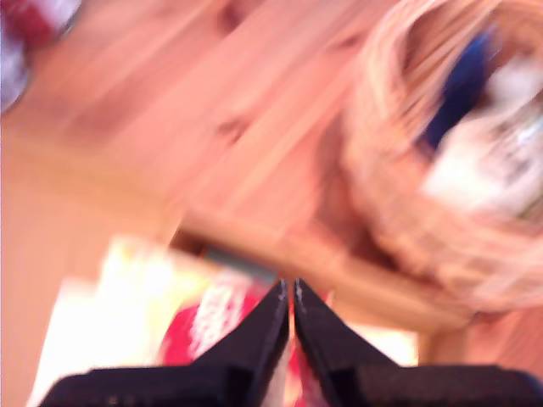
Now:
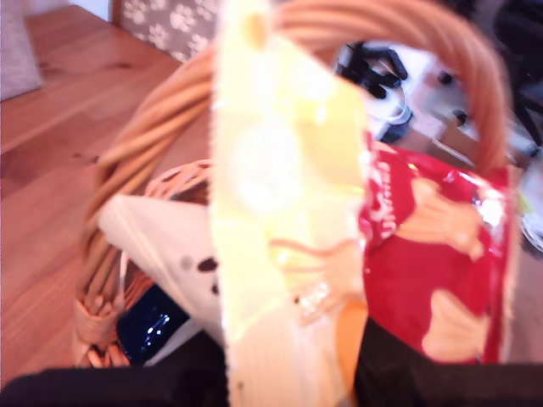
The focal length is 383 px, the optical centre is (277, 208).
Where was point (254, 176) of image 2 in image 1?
out of view
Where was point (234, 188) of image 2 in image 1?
out of view
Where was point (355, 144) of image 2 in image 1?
out of view
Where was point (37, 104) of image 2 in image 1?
out of view
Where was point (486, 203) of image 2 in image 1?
out of view
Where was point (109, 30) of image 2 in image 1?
out of view
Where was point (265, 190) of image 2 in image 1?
out of view
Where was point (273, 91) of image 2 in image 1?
out of view
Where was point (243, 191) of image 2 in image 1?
out of view
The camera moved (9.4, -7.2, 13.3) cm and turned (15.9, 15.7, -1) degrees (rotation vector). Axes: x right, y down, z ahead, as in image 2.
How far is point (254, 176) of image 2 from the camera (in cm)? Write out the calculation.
Same point in image 1: out of view, so can't triangulate
Depth ≈ 8.4 cm
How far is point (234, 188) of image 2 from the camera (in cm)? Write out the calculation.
Same point in image 1: out of view, so can't triangulate
Depth ≈ 8.1 cm
